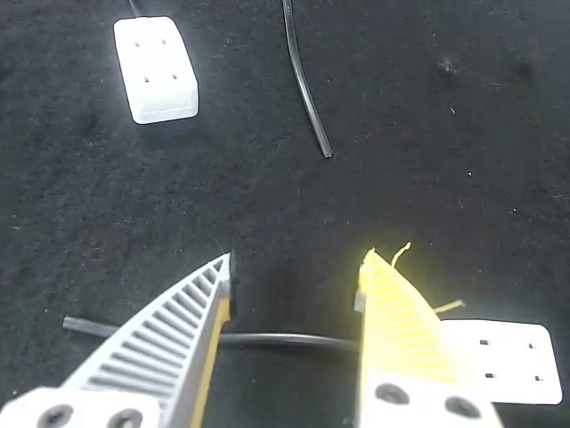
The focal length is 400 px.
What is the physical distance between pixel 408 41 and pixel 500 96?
0.213ft

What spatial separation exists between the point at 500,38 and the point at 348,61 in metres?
0.116

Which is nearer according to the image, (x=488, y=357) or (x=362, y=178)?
(x=488, y=357)

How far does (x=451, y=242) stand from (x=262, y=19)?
0.161 meters

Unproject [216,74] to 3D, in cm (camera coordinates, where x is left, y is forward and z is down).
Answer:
(3.0, 21.2, -7.0)

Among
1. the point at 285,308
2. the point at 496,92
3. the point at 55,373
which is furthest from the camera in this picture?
the point at 496,92

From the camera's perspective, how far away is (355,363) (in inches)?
6.38

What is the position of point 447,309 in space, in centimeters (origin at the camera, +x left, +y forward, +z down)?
(-7.7, 18.0, 4.5)

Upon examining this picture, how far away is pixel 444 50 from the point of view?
0.254 m

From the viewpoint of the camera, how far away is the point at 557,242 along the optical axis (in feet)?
0.678

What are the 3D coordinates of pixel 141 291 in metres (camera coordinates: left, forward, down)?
(0.052, 0.159, 0.032)

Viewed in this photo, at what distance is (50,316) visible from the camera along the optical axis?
149mm

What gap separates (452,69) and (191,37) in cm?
15.6

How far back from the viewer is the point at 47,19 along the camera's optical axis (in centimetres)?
20.6

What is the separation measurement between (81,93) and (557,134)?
263mm

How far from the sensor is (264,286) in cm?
16.9

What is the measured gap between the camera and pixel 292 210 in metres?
0.186

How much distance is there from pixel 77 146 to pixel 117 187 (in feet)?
0.089

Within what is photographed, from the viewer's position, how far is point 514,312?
185 millimetres

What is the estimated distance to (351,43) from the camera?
0.241m

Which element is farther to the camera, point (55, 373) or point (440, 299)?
point (440, 299)

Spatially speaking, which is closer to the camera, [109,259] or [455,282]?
[109,259]

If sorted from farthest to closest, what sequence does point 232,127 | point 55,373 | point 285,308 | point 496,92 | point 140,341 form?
1. point 496,92
2. point 232,127
3. point 285,308
4. point 55,373
5. point 140,341
